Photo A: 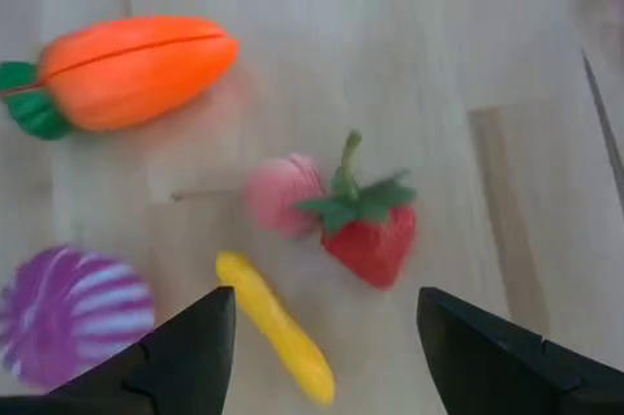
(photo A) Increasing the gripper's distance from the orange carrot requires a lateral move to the right.
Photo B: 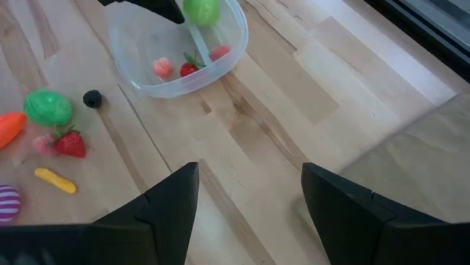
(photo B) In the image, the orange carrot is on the left.
